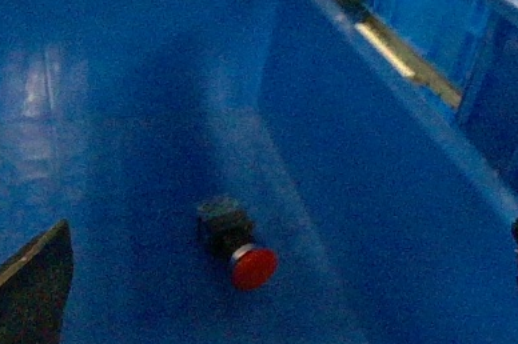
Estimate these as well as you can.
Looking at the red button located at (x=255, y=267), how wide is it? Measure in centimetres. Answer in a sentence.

To fit around the red button located at (x=255, y=267), the fingers should spread 3.7 centimetres.

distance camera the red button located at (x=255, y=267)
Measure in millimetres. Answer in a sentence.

The z-distance from the camera to the red button located at (x=255, y=267) is 394 millimetres.

